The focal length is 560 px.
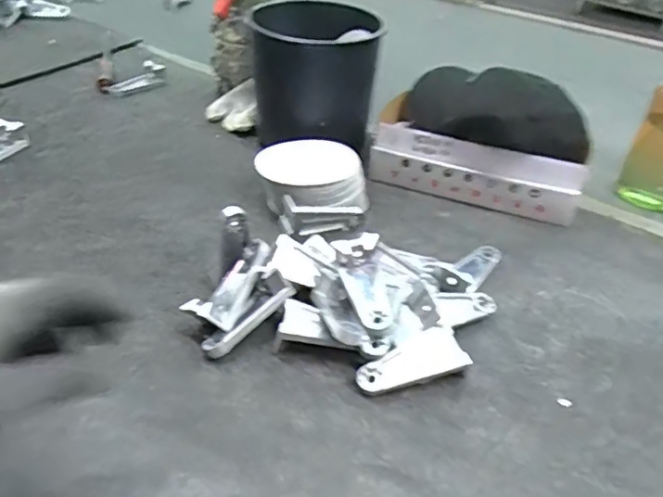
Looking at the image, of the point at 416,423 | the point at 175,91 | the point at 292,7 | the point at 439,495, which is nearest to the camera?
the point at 439,495

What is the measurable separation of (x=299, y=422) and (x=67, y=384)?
7.74 inches

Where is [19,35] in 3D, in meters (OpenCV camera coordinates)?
(-0.584, -0.399, 1.055)

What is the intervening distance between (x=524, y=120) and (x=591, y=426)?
34.0cm

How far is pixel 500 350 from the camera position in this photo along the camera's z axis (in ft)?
1.718

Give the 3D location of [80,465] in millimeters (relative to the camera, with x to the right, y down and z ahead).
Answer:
(-186, 160, 415)

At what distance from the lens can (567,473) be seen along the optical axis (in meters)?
0.436

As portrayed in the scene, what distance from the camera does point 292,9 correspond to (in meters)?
0.806

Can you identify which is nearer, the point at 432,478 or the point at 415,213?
the point at 432,478

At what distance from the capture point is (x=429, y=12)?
1.320 m

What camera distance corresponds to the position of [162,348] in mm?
508

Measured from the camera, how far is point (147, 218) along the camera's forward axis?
655mm

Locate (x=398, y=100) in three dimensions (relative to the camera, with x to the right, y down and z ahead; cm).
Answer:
(9.6, -21.2, 80.6)

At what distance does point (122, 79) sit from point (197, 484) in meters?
0.723

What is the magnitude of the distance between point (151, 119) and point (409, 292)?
0.537m

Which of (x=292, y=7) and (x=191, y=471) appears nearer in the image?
(x=191, y=471)

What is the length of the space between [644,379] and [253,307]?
365 mm

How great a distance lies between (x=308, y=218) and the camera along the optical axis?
0.636m

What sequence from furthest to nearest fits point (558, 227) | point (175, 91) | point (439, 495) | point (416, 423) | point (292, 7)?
point (175, 91), point (292, 7), point (558, 227), point (416, 423), point (439, 495)

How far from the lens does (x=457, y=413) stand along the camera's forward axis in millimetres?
470

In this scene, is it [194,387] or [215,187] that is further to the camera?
[215,187]

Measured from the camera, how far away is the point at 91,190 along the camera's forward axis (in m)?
0.677

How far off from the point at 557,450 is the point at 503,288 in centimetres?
18.7
